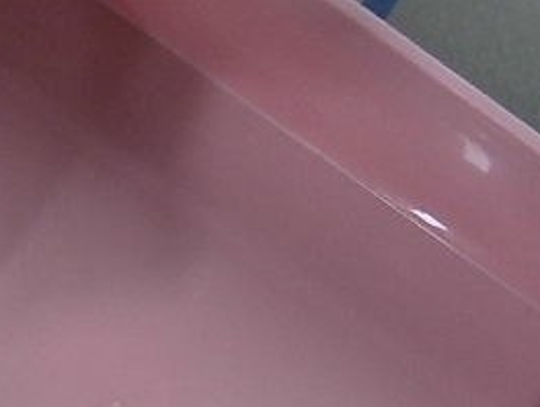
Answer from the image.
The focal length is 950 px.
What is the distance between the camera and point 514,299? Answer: 339 mm
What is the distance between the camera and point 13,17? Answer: 302 mm
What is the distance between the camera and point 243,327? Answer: 318 mm
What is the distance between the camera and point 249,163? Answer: 319 mm
